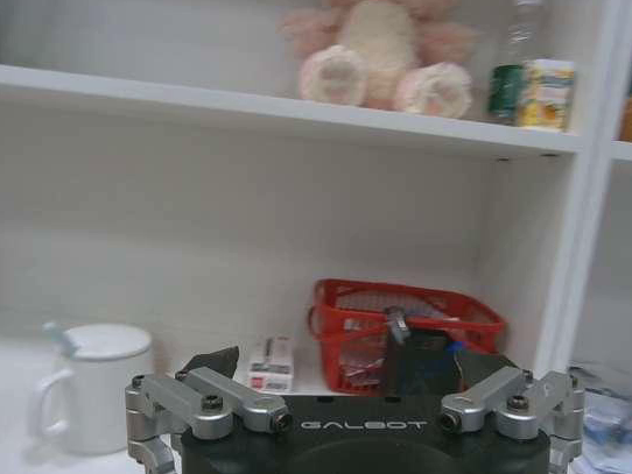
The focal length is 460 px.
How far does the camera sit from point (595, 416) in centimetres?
50.8

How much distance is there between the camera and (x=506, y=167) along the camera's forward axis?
0.656m

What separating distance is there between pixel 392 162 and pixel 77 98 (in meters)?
0.434

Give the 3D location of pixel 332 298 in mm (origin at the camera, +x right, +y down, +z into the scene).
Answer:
(26, 97, 708)

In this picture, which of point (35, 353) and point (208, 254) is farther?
point (208, 254)

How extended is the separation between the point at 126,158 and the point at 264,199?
0.223m

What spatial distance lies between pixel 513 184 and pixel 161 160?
52.4 cm

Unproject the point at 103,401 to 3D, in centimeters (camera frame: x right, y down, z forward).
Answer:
(-19.1, 14.8, 40.5)

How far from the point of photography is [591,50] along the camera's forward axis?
18.38 inches

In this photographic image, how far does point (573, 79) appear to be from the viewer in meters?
0.491

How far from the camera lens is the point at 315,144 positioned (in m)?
0.709

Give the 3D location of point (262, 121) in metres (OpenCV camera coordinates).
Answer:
(-0.062, -0.134, 0.537)

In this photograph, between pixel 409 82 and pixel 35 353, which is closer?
pixel 409 82

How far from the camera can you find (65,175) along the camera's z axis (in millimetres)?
723

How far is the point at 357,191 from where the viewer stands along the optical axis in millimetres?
717

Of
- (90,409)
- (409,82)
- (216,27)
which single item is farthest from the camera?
(216,27)

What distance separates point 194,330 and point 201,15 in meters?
0.489

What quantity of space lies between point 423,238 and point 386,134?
251 mm

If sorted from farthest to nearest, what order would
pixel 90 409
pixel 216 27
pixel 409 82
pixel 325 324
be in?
pixel 216 27, pixel 325 324, pixel 409 82, pixel 90 409

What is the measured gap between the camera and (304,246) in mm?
730

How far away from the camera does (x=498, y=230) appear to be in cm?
65.9

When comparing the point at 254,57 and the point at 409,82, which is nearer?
the point at 409,82

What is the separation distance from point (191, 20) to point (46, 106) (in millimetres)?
246
